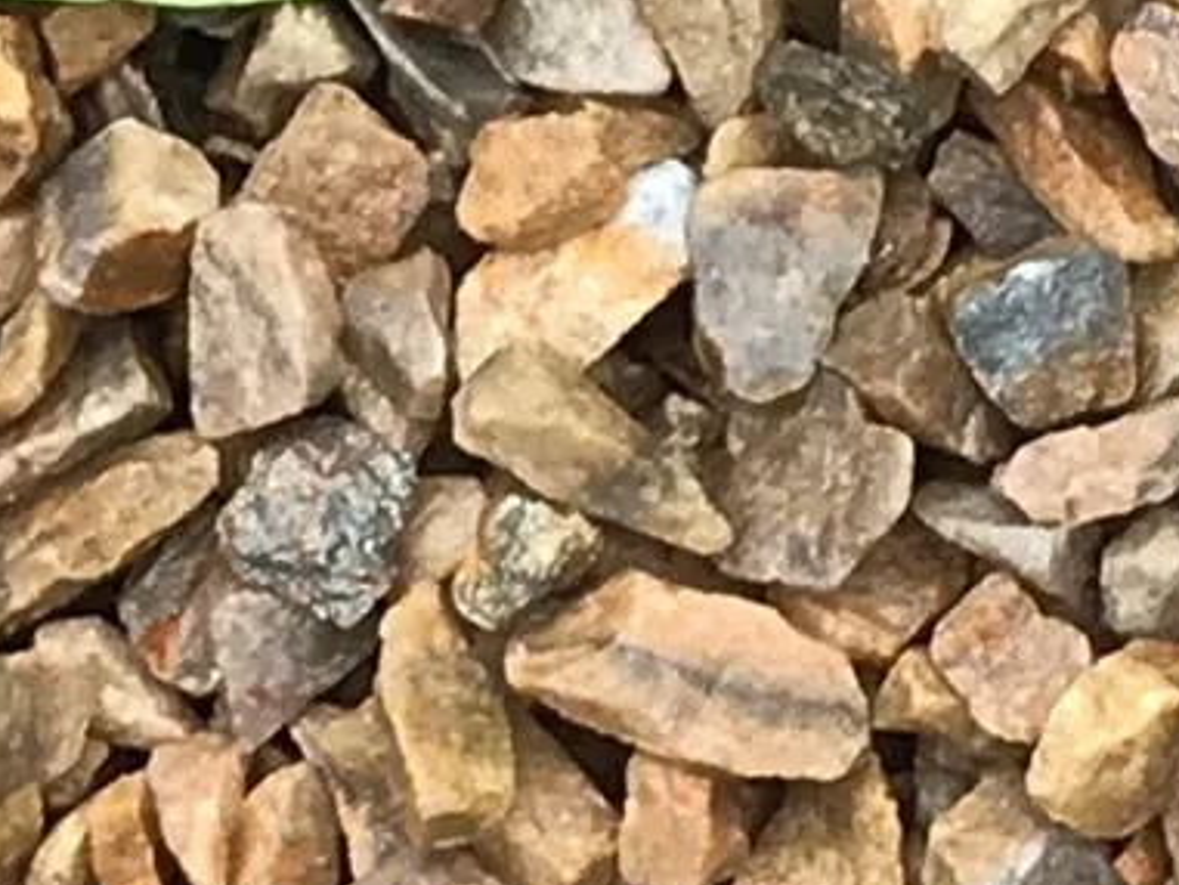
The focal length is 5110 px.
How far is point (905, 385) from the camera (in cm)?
38.7
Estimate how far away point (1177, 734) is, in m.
0.379
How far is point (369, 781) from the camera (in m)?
0.390
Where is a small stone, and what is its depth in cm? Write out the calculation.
Pixel: (697, 679)
Edge pixels: (518, 635), (864, 722)
Size in pixels = √((864 - 518)² + (722 - 635)²) = 357 px
Actual size ≈ 2.7 cm
Depth = focal length × actual size / size in pixels = 5110 × 2.7 / 357 = 38.6 cm
